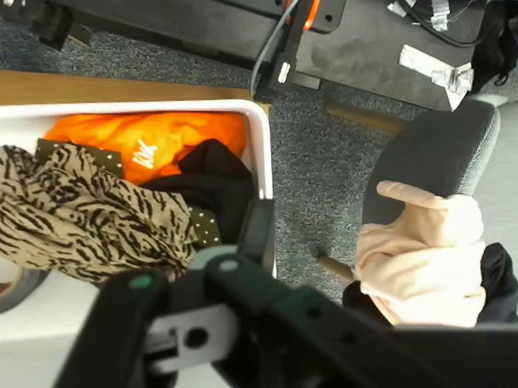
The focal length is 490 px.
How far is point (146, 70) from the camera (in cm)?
119.6
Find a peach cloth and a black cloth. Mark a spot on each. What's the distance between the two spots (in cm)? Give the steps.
Peach cloth: at (419, 254), depth ≈ 50.9 cm
Black cloth: at (213, 183), depth ≈ 54.6 cm
Offset across the image ≈ 23.1 cm
Depth offset = 54.6 − 50.9 = 3.7 cm
Straight-line distance = √(offset across the image² + depth offset²) = √(23.1² + 3.7²) = 23.4 cm
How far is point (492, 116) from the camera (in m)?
0.595
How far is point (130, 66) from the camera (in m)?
1.188
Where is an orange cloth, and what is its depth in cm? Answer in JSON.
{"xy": [153, 138], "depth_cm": 55.2}
